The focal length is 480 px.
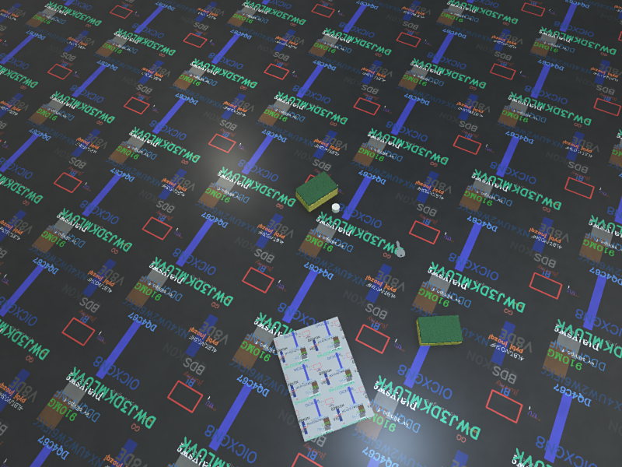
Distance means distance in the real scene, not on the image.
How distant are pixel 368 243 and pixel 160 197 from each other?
559 mm

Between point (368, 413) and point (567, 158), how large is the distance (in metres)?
0.853

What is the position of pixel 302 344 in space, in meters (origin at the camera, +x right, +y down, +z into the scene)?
(-0.020, 0.245, 1.054)

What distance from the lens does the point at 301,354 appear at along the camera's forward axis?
104.4 centimetres

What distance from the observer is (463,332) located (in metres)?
1.067

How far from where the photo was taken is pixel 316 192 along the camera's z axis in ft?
3.948

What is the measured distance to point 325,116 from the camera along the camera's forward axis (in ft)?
4.463

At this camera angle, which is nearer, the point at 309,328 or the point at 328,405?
the point at 328,405

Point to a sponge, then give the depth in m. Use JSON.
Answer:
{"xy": [439, 330], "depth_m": 1.042}

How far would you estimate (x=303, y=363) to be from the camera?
103.6 centimetres

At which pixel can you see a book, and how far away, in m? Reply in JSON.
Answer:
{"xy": [323, 379], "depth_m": 1.019}

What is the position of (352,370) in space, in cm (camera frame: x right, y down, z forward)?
(9.0, 29.4, 102.5)

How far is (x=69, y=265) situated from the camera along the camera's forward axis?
3.855 ft

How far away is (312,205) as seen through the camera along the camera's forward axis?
1197mm

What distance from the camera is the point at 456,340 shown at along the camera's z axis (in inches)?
40.59

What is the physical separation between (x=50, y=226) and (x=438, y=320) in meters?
0.992

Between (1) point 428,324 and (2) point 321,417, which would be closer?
(2) point 321,417

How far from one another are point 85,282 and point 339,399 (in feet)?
2.183

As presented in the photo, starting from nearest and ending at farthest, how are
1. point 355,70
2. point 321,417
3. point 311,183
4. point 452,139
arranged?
point 321,417
point 311,183
point 452,139
point 355,70
